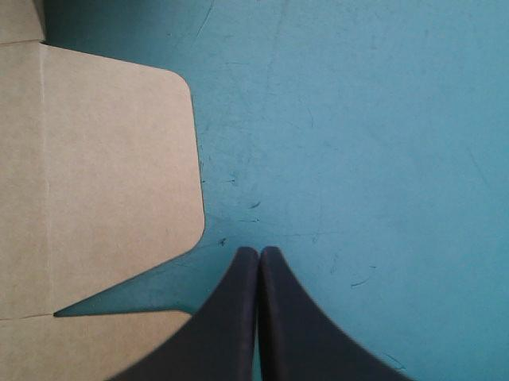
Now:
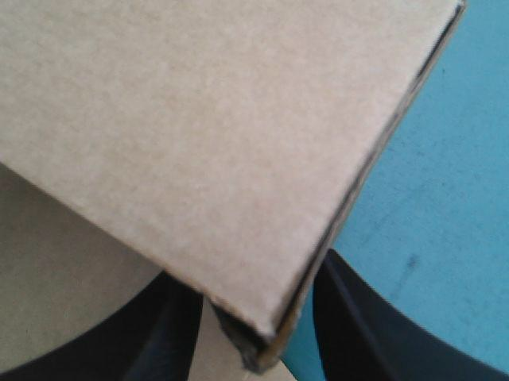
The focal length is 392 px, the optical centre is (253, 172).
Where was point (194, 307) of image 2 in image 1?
on the gripper
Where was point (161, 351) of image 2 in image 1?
on the gripper
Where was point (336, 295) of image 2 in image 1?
on the gripper
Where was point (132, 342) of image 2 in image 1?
on the gripper
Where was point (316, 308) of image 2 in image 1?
on the gripper
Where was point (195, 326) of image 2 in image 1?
on the gripper
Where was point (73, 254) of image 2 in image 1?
out of view
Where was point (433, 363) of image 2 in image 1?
on the gripper
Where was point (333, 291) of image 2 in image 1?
on the gripper
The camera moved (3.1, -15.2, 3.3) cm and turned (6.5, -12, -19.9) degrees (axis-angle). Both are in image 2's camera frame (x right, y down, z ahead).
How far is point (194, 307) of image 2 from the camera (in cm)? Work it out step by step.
In image 1: it moves with the camera, so can't triangulate
Estimated depth ≈ 10.8 cm
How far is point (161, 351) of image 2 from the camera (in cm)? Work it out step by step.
In image 1: it moves with the camera, so can't triangulate
Estimated depth ≈ 7.4 cm
